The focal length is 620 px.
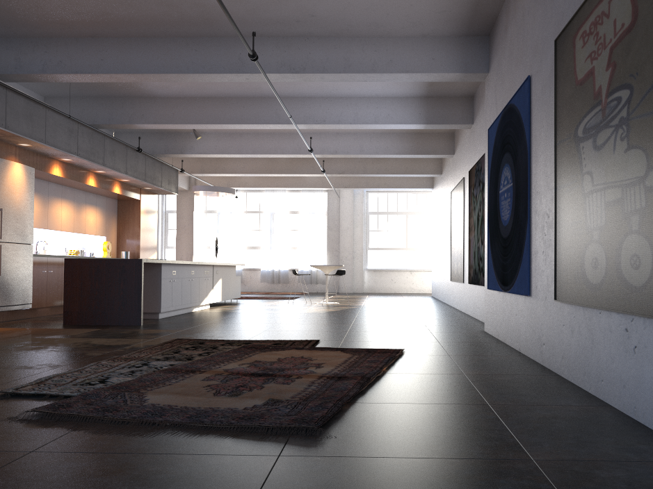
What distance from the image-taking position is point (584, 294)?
4130 millimetres

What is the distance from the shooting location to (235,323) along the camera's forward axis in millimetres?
9419

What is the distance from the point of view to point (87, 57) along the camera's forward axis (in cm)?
865

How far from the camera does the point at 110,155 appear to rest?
39.5ft

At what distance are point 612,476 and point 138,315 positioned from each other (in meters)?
7.68

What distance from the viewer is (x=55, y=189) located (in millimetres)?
12113

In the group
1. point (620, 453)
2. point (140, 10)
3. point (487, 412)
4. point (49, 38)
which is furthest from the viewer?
point (49, 38)

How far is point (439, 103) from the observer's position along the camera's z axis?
36.3ft

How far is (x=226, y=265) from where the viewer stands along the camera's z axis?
46.9 feet

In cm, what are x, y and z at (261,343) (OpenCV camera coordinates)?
(-70, 107, 668)

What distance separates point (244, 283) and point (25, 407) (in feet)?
62.9

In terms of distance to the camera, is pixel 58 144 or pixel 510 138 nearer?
pixel 510 138

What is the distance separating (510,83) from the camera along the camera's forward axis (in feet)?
22.2

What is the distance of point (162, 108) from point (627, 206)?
966 cm

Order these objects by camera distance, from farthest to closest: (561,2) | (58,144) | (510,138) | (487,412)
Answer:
(58,144), (510,138), (561,2), (487,412)

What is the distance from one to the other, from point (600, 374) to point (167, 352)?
390 centimetres

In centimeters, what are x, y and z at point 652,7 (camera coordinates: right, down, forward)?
(169, -123, 313)

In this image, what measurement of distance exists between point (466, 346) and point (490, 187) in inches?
93.0

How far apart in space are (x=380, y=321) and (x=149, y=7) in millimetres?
5541

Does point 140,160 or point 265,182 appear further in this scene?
point 265,182

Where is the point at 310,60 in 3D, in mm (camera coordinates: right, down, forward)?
(-214, -2478, 8381)

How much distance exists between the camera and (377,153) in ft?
46.2

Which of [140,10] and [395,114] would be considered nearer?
[140,10]
